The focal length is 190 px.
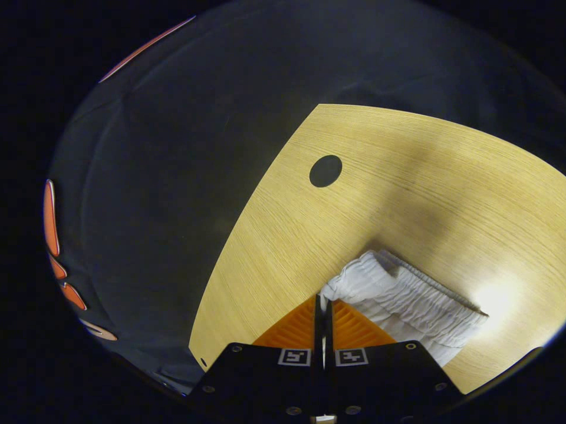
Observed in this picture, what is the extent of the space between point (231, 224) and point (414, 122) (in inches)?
16.67

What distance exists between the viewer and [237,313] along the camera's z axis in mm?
331

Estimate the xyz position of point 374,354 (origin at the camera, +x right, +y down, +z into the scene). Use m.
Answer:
(0.035, 0.072, 0.053)

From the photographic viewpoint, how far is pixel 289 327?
95 mm

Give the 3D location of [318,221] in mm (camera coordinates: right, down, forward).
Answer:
(50, 15, 264)

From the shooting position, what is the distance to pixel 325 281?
0.221 metres

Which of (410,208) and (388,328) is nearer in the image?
(388,328)

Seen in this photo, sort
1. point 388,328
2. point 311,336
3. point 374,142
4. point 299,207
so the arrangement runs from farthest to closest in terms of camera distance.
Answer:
point 299,207
point 374,142
point 388,328
point 311,336

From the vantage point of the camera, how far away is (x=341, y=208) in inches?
9.58

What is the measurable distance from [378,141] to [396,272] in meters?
0.212

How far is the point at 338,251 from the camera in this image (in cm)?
22.4

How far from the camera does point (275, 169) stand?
0.398m

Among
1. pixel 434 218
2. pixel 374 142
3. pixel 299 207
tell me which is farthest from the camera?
pixel 299 207

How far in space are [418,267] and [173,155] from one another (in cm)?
38.0

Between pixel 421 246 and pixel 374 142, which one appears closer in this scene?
pixel 421 246

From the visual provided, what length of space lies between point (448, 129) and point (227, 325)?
58.0cm

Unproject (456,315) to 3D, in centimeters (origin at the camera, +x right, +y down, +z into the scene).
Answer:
(14.6, 10.7, 8.8)

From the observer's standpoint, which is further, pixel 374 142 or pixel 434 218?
pixel 374 142

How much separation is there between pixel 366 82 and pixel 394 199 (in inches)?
15.58

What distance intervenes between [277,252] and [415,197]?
22.3 centimetres

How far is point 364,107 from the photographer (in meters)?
0.284

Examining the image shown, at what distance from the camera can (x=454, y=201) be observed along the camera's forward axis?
0.138 meters

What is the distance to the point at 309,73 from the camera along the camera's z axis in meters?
0.301
